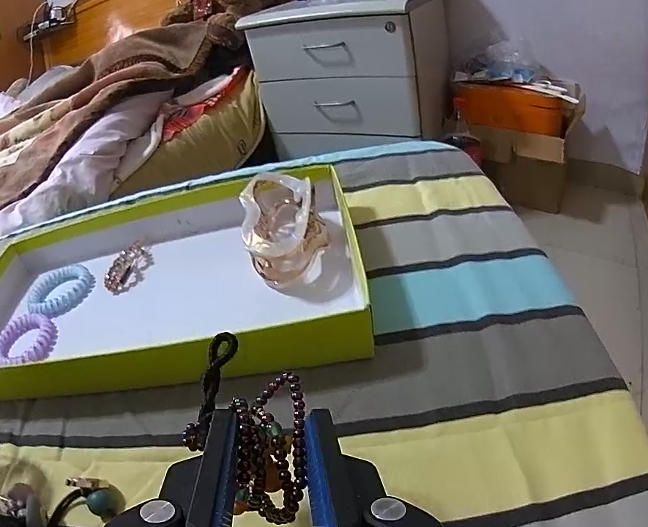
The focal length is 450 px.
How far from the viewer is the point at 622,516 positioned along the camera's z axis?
0.129 m

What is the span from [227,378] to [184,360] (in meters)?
0.026

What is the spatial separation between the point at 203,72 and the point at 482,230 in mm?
1000

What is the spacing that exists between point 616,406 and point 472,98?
104.2 centimetres

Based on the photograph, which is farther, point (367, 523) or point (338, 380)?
point (338, 380)

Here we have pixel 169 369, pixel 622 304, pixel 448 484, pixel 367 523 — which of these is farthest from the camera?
pixel 622 304

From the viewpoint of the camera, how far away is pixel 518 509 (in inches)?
5.66

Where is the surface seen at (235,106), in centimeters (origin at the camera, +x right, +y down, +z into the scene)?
(-20.3, -38.0, 102.5)

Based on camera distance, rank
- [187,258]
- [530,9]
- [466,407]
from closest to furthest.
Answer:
[466,407] → [187,258] → [530,9]

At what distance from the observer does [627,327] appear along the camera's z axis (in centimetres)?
80.5

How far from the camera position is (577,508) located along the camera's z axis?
138 mm

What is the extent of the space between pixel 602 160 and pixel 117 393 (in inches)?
56.38

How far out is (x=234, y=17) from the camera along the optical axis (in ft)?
3.244

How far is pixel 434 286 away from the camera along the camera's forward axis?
0.818 ft

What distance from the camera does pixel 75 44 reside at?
169.5cm

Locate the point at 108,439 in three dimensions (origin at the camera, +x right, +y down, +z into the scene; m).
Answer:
(-0.106, 0.087, 0.193)

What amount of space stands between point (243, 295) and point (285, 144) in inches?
35.79

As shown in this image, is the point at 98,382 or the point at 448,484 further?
the point at 98,382

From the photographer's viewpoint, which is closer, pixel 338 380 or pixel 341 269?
pixel 338 380

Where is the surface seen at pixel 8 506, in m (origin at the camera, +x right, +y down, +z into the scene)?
(-0.146, 0.112, 0.150)

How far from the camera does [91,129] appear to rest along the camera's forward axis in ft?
2.537

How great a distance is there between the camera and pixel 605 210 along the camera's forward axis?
1.126 m

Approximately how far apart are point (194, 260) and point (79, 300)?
8.8cm
